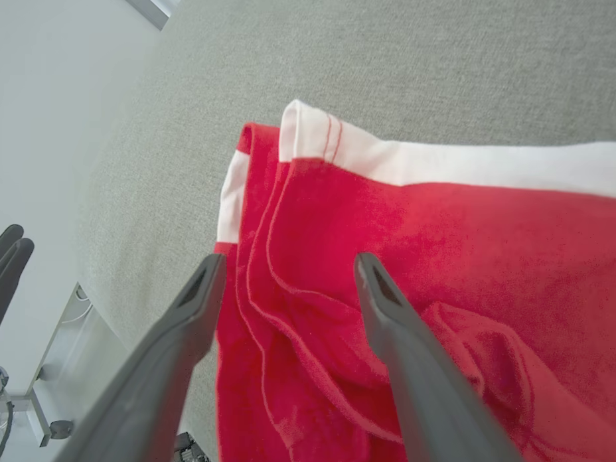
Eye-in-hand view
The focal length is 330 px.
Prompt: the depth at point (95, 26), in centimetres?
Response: Approximately 71.6 cm

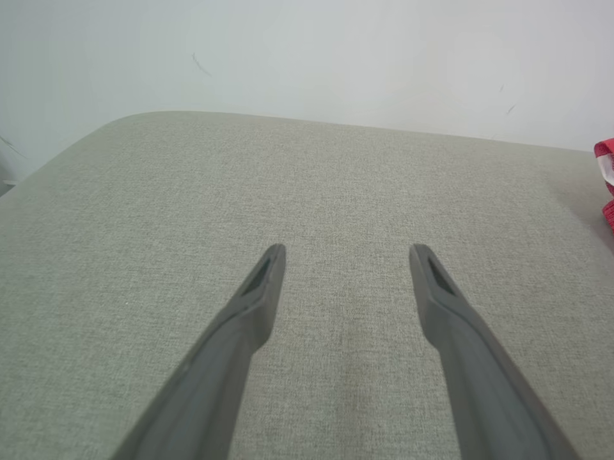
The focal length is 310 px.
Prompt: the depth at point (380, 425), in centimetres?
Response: Approximately 14.8 cm

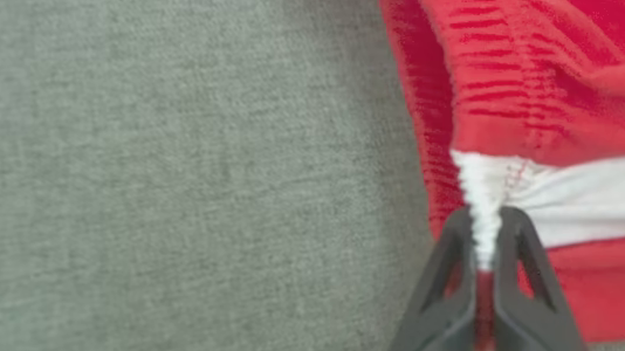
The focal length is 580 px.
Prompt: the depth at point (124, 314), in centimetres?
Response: Approximately 12.3 cm

